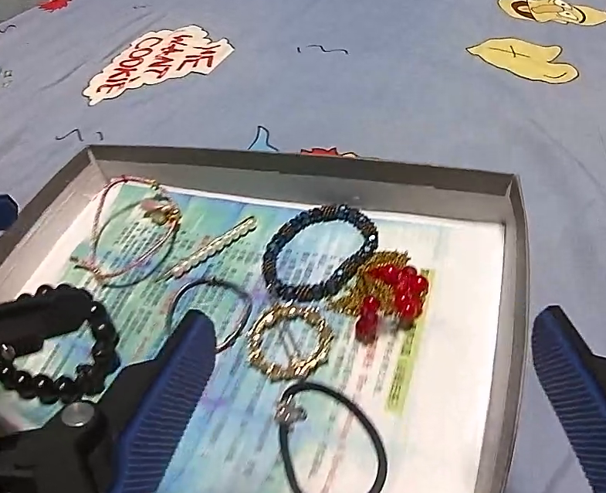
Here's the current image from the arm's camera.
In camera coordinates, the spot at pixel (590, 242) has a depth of 221 millimeters.
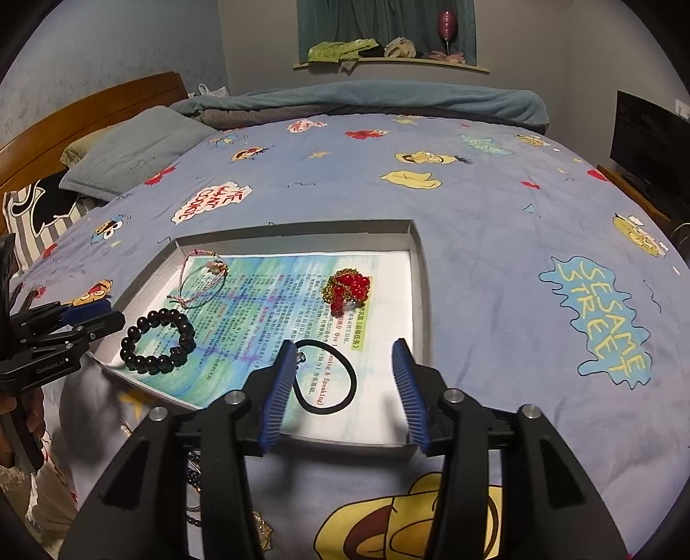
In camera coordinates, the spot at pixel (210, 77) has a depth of 1490 millimeters.
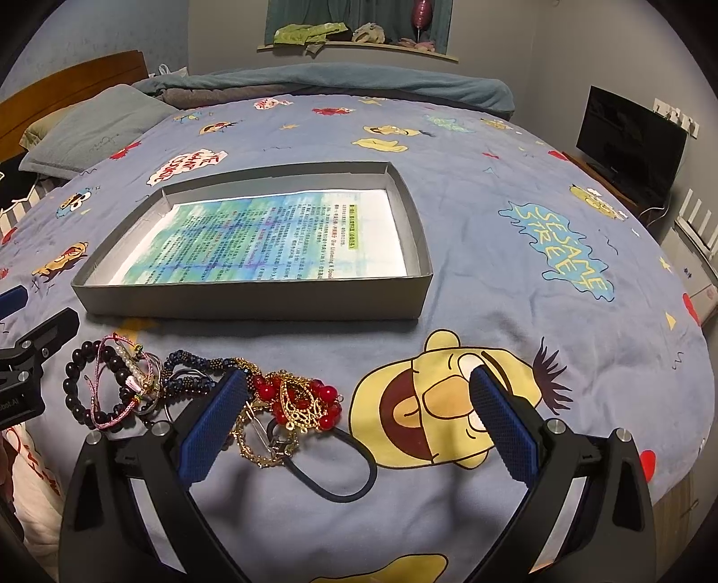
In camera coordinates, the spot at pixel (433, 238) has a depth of 238 millimeters.
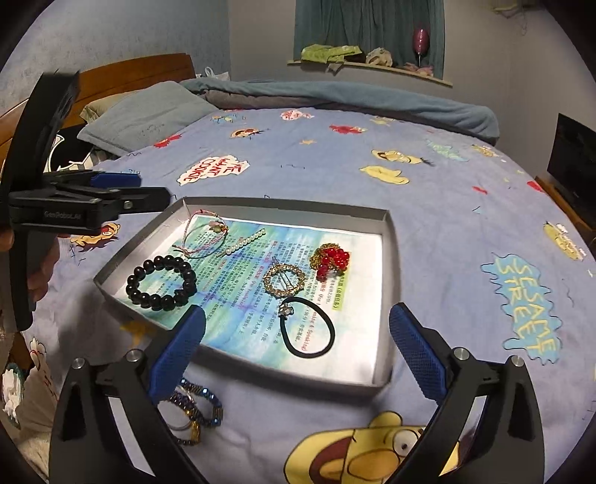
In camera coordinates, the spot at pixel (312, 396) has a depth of 132 millimeters.
